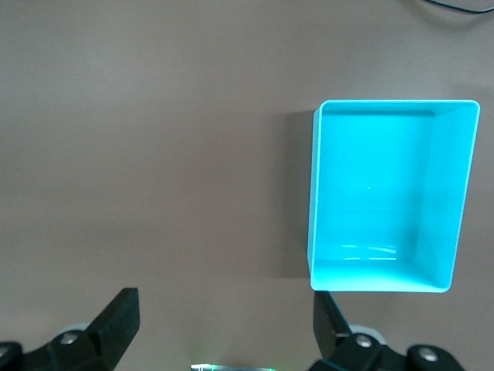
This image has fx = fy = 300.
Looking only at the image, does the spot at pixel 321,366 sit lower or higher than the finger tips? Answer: In the image, the spot at pixel 321,366 appears lower than the finger tips.
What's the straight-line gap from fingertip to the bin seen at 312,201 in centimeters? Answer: It measures 39.0 cm.
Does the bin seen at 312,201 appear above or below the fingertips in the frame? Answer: In the frame, the bin seen at 312,201 is above the fingertips.
